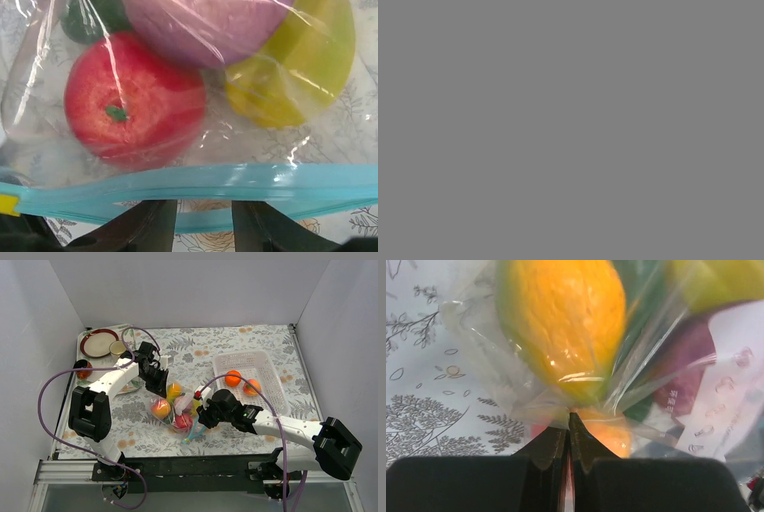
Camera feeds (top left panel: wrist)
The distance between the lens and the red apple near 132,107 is 15.4 cm.
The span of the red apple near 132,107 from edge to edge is 7.3 cm.
